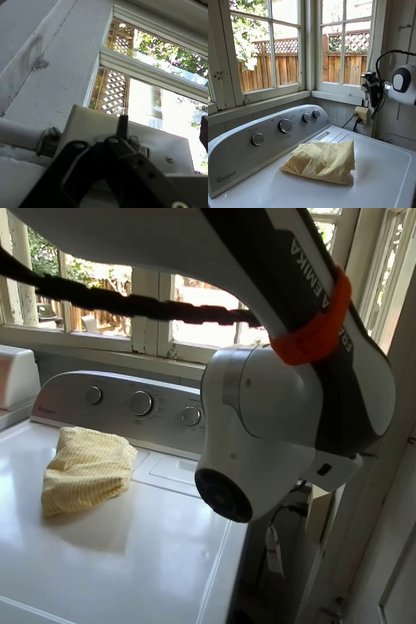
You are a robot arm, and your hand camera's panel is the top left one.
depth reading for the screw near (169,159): 0.166 meters.
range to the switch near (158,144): 0.173 meters.
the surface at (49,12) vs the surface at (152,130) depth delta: 0.075 meters.
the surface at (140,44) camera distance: 0.433 meters.
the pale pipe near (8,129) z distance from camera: 0.163 meters.
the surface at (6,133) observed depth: 0.163 meters.
